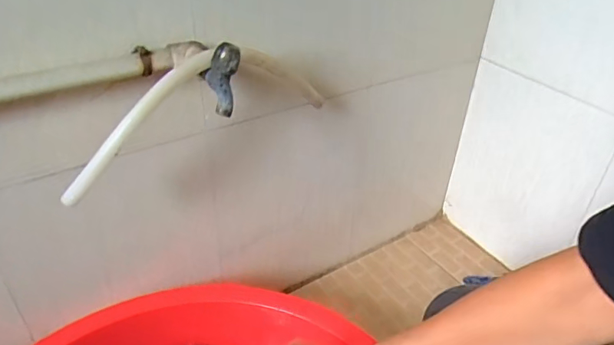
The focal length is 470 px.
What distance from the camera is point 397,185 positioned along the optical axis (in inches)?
44.50

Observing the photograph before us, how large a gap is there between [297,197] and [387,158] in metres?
0.264

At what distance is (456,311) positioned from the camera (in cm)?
39.8

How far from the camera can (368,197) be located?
1.083m

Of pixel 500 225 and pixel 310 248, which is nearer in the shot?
pixel 310 248

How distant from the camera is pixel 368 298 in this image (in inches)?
39.76

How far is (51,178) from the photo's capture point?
23.19 inches

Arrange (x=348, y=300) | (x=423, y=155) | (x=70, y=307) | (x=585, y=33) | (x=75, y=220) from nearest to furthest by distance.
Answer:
(x=75, y=220), (x=70, y=307), (x=585, y=33), (x=348, y=300), (x=423, y=155)

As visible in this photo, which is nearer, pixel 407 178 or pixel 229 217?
pixel 229 217

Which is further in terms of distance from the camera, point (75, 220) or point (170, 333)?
point (170, 333)

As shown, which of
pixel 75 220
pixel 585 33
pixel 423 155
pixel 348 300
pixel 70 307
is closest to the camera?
pixel 75 220

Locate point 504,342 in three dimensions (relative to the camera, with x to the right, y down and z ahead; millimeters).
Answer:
(158, 136, 377)

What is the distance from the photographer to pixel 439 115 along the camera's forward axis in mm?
1053

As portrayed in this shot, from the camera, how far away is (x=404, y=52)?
2.832 ft

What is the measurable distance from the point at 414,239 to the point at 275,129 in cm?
57.5

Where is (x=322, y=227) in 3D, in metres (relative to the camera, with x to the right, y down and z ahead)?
(0.033, 0.117, 1.003)

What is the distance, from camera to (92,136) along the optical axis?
1.912 feet

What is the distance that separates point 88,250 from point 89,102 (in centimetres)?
23.5

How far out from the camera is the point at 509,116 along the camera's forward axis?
3.304 feet

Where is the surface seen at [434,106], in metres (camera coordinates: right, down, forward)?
(0.275, -0.144, 1.022)

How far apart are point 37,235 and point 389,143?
69.0cm

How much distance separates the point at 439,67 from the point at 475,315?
64.9 centimetres

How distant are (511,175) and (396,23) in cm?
47.9
